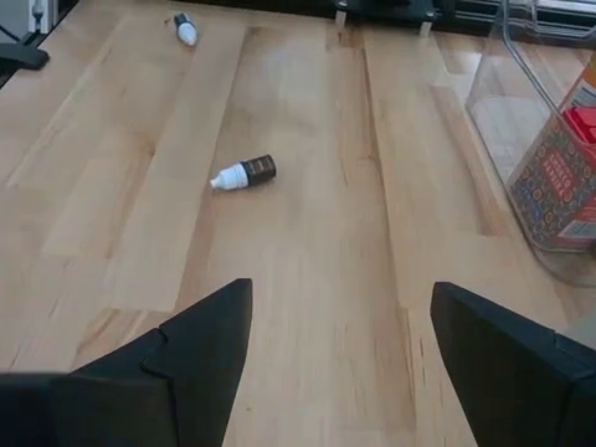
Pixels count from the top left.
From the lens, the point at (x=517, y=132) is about 38 cm away.
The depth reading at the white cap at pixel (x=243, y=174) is 30 cm.
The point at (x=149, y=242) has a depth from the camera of 27 cm.
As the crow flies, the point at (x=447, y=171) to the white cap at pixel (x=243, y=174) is 17 cm.
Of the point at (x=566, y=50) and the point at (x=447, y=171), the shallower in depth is the point at (x=447, y=171).
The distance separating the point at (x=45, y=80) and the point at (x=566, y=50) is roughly 60 cm.
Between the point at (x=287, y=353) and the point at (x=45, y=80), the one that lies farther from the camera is the point at (x=45, y=80).
